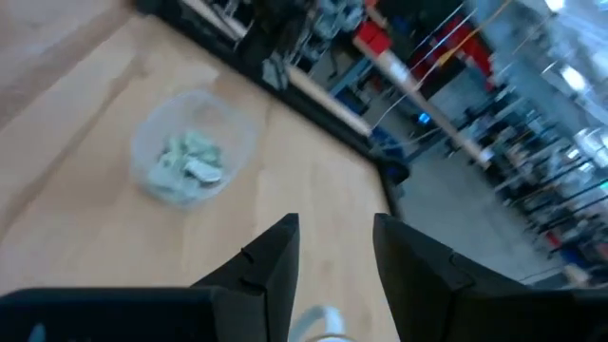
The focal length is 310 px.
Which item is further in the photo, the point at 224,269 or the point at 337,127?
the point at 337,127

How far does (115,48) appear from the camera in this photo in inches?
14.64

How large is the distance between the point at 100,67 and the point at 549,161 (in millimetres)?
6639

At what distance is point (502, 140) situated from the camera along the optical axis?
538.7cm

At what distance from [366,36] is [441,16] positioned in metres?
3.08

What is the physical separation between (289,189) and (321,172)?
10.9 centimetres

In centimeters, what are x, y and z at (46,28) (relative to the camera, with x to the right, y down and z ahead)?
(-27.5, -15.3, 32.0)

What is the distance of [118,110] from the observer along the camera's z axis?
0.32 metres

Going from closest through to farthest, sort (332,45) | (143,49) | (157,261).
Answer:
(157,261), (143,49), (332,45)

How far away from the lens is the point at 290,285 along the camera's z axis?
0.276 ft

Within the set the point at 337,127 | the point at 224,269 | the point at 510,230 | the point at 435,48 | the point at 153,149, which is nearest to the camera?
the point at 224,269

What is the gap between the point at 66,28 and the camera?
340 millimetres

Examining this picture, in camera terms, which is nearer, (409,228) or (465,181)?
(409,228)

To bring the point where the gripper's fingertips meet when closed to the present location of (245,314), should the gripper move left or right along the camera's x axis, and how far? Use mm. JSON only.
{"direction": "left", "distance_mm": 20}

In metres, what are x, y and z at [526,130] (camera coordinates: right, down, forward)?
(3.793, -0.719, 5.204)

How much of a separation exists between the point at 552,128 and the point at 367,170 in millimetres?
6004

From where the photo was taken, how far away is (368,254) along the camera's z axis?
482 millimetres

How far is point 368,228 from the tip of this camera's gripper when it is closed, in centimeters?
43.9

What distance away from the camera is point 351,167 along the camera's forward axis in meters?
0.63

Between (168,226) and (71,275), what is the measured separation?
8.3 cm

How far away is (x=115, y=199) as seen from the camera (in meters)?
0.27

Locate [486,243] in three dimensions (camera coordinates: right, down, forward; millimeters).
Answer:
(2344, 922, 3932)

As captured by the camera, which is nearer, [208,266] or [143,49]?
[208,266]

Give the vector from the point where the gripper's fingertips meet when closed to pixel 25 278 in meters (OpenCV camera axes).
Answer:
(-0.192, 0.050, 0.087)

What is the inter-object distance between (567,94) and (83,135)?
6448mm

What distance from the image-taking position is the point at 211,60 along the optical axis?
1.657ft

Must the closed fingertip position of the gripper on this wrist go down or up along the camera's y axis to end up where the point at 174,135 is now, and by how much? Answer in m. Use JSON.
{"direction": "up", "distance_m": 0.061}
